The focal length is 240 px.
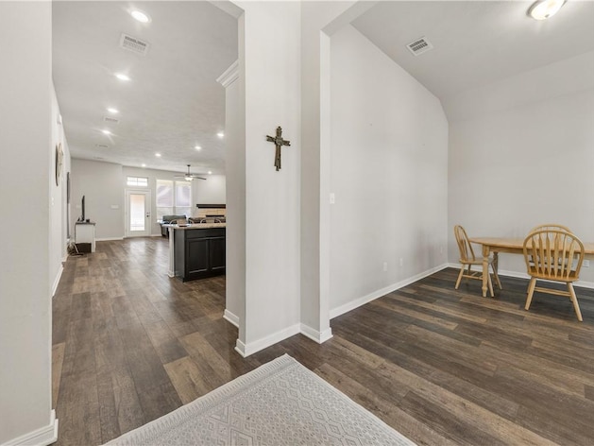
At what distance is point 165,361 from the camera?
1.89 m

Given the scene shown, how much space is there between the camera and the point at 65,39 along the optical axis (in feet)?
8.65

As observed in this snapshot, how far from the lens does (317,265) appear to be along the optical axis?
2.19 meters

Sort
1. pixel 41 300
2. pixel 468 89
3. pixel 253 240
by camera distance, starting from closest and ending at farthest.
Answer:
pixel 41 300
pixel 253 240
pixel 468 89

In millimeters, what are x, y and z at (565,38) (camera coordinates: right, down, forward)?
(3303, -2274, 3024)

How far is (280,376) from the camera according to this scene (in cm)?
170

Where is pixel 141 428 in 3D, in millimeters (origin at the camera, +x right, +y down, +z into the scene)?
(-826, 1089, 1297)

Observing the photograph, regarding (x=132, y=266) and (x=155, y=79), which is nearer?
(x=155, y=79)

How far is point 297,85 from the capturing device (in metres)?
2.29

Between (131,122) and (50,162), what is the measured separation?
4.87 metres

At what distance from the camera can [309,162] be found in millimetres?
2233

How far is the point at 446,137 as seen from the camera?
4.89 m

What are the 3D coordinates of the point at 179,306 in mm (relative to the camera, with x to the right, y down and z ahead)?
(-1413, 1008, 2952)

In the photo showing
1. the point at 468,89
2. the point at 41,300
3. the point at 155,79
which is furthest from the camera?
the point at 468,89

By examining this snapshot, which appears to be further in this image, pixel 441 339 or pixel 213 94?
pixel 213 94

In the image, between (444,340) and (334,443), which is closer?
(334,443)

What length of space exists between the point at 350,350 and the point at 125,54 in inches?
159

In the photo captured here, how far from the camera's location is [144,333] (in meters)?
2.32

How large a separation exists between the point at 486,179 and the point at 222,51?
4.80 meters

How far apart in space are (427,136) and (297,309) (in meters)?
3.78

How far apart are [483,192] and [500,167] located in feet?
1.59

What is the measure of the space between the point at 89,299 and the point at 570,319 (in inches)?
221

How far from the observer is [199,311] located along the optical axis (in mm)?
2832
